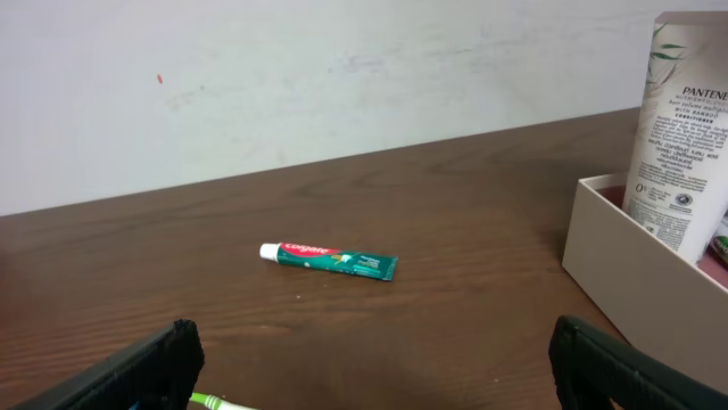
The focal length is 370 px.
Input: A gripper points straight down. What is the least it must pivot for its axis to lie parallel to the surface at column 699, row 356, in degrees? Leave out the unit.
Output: 2
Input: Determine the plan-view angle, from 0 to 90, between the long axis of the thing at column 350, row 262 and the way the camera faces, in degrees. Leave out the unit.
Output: 72
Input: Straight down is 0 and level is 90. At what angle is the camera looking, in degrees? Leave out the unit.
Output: 59
